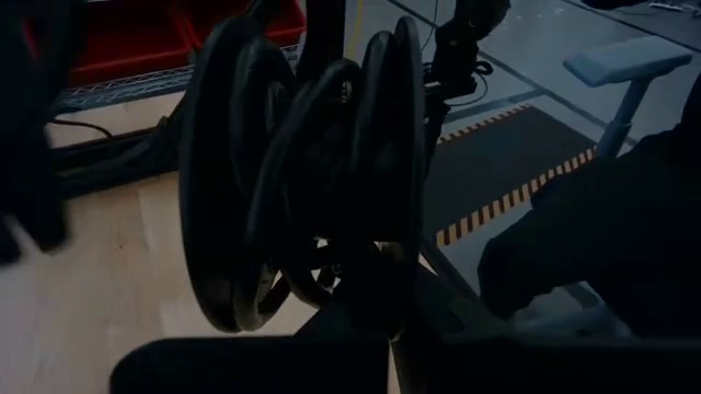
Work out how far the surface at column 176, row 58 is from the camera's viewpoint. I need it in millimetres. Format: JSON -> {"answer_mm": 1393}
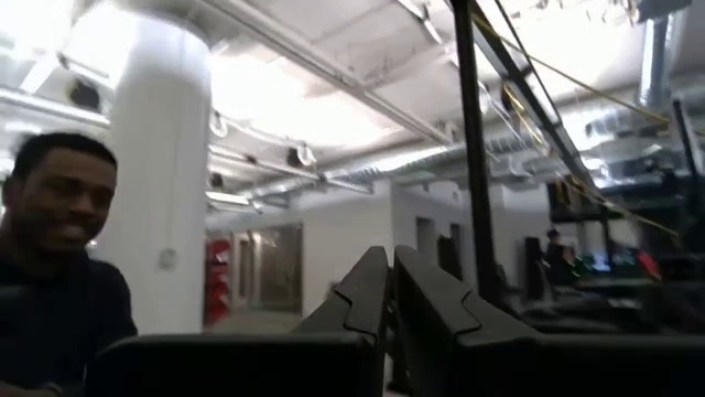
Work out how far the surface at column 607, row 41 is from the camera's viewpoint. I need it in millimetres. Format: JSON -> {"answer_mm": 3245}
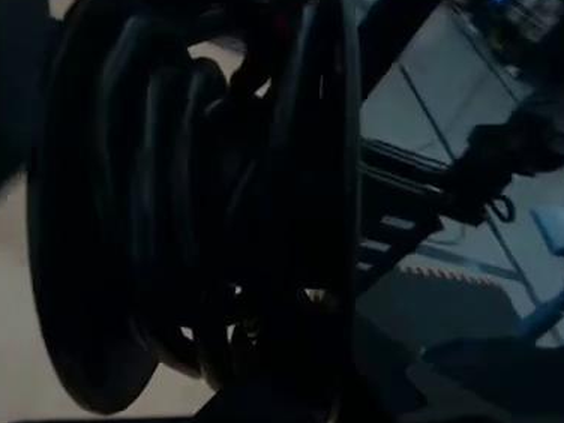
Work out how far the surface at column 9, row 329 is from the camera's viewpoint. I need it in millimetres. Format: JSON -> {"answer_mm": 255}
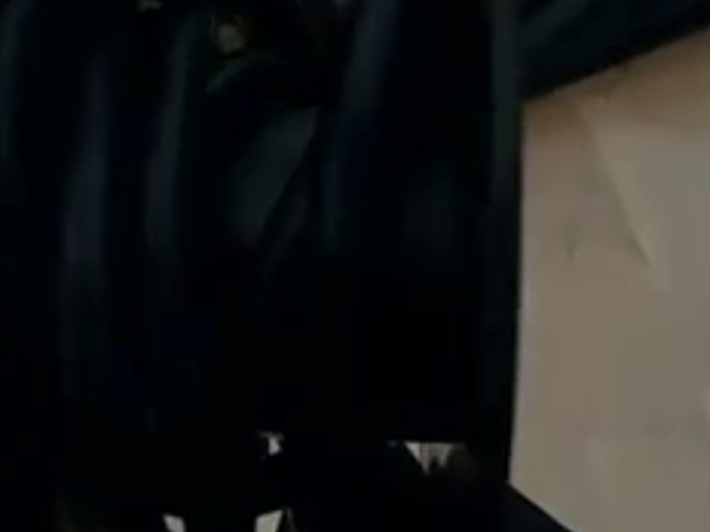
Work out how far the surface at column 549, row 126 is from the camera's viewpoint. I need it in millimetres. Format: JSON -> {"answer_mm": 422}
